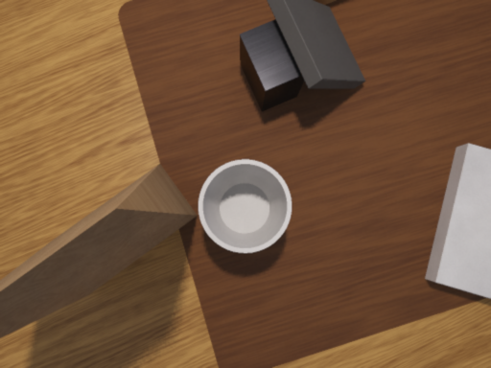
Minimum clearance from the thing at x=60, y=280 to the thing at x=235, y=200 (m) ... 0.008
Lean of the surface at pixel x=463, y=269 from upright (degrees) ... 90
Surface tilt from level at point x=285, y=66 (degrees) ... 0
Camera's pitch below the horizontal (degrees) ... 84
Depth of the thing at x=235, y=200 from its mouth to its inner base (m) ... 0.052
